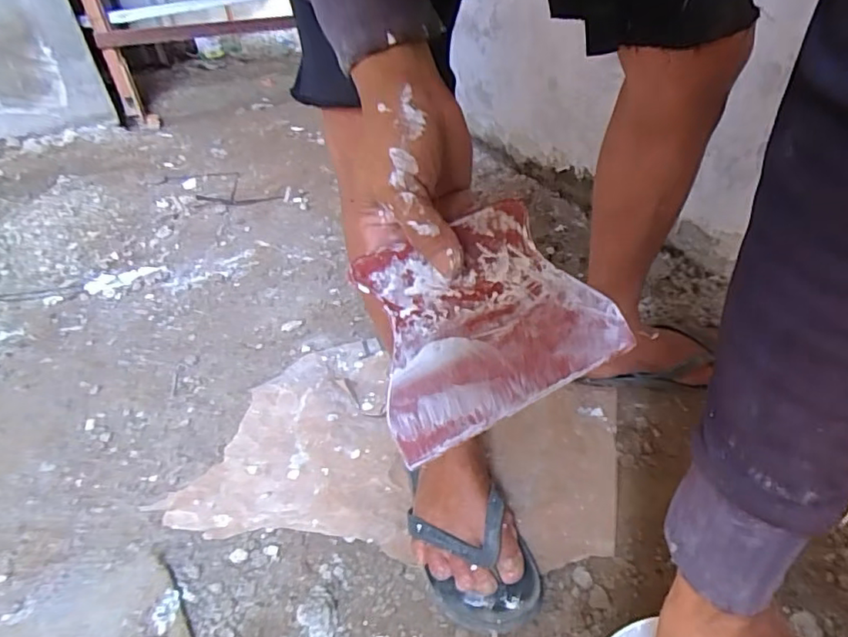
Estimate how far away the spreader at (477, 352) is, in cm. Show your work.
Endpoints: (389, 432), (617, 306)
Actual span ≈ 16.8 cm
Span in pixels = √((617 − 389)² + (432 − 306)²) = 260 px
Focal length ≈ 560 px
Distance = focal length × actual span / span in pixels = 560 × 16.8 / 260 = 36.2 cm
